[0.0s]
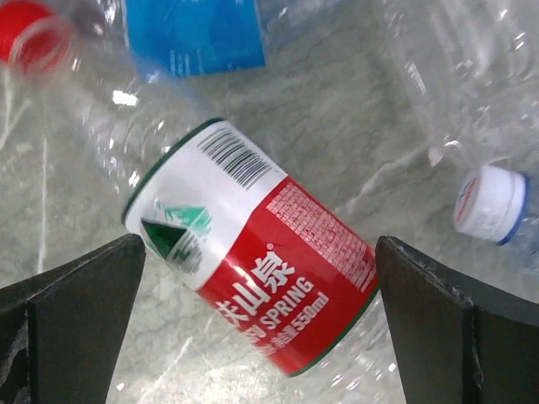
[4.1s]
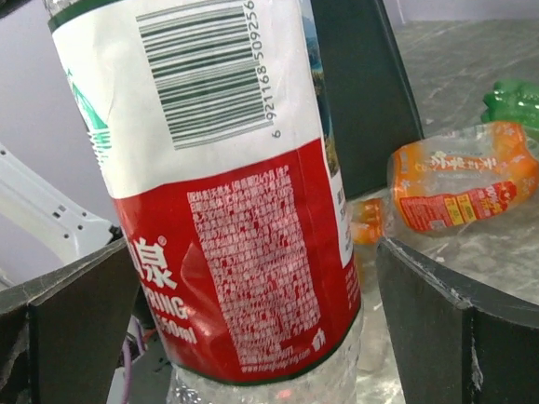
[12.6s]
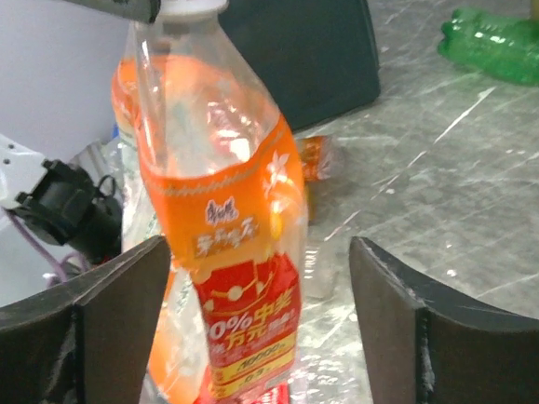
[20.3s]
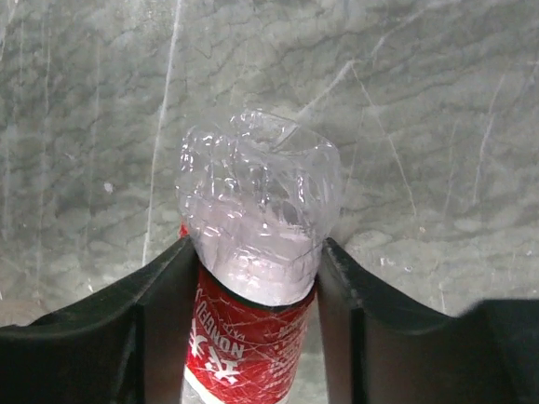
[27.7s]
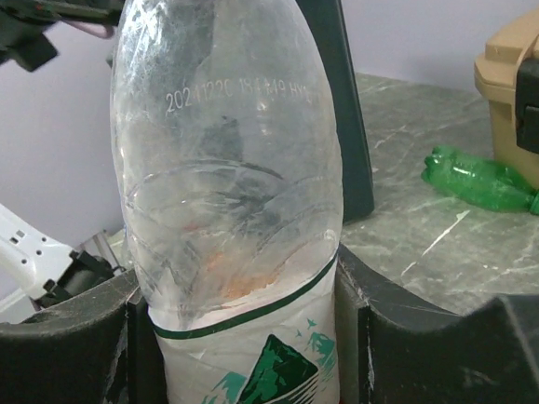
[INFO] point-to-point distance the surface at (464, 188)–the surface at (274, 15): 532 millimetres.
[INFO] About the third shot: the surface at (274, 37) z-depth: 431 millimetres.
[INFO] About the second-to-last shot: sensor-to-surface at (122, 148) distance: 213 millimetres.
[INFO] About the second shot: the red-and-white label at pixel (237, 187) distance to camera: 94 millimetres.
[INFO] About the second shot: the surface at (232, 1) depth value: 85 millimetres.
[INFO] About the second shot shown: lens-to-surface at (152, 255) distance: 101 millimetres.
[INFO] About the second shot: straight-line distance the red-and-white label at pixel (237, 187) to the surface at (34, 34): 706 millimetres.
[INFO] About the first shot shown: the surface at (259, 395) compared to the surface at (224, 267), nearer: The surface at (224, 267).
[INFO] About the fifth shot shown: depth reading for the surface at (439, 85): 820 millimetres.
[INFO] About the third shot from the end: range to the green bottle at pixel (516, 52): 415 millimetres.
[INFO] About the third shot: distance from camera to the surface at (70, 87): 715 millimetres.
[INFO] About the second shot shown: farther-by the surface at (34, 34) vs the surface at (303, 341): 529 millimetres.
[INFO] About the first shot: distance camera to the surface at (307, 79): 203 millimetres.
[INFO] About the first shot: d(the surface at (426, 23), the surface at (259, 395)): 204 millimetres.
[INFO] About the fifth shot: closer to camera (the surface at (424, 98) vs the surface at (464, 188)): The surface at (464, 188).
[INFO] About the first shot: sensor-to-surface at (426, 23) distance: 194 millimetres.
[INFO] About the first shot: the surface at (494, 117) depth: 186 millimetres.
